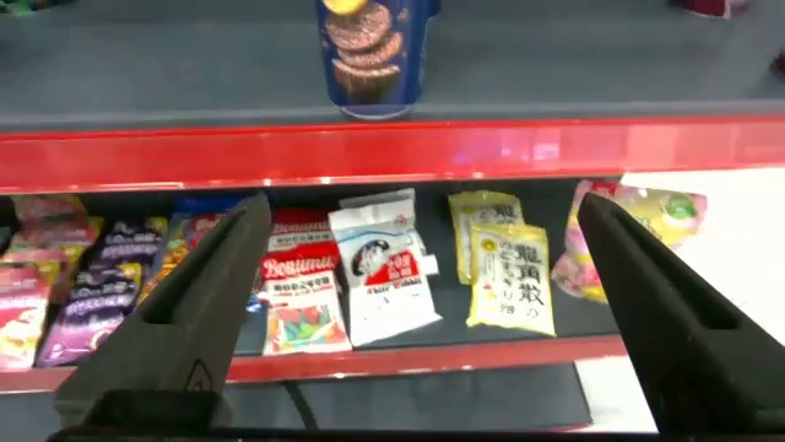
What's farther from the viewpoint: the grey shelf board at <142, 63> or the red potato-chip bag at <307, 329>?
red potato-chip bag
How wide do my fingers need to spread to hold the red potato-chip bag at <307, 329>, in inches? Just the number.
4.4
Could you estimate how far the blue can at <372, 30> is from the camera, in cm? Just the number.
21.7
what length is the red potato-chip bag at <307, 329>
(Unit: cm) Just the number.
16.9
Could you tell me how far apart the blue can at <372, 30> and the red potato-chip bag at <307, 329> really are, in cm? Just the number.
48.1
